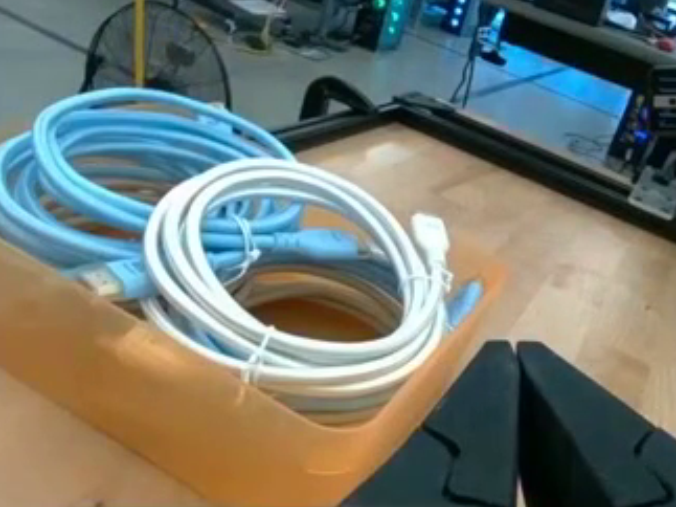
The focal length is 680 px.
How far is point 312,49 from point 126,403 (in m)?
4.141

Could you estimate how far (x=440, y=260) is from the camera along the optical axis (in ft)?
1.145

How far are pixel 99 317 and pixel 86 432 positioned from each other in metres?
0.059

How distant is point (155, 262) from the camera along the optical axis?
28.1 cm

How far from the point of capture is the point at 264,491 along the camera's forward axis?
0.871 ft

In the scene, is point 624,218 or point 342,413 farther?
point 624,218

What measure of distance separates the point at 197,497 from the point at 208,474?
0.012 metres

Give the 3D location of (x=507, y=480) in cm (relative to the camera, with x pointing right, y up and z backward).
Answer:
(1.6, -2.1, -6.3)

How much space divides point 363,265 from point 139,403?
12.8cm

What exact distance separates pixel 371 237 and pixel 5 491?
0.185 m

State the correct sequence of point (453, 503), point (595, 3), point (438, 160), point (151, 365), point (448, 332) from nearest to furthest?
point (453, 503) → point (151, 365) → point (448, 332) → point (438, 160) → point (595, 3)

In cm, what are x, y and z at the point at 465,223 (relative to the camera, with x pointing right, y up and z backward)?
(11.3, 2.7, -58.8)

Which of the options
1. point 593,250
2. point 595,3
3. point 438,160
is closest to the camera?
point 593,250

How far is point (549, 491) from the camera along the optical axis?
7.8cm

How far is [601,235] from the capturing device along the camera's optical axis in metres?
0.643

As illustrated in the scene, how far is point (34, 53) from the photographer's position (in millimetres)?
3209

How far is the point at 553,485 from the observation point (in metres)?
0.076

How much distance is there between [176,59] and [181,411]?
6.898ft

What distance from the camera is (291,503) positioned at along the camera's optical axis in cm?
26.1

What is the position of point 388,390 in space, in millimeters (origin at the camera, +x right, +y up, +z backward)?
(22, -57, -285)

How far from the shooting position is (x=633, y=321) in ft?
1.622

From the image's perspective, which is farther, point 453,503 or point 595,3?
point 595,3

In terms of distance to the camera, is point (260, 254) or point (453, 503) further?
point (260, 254)
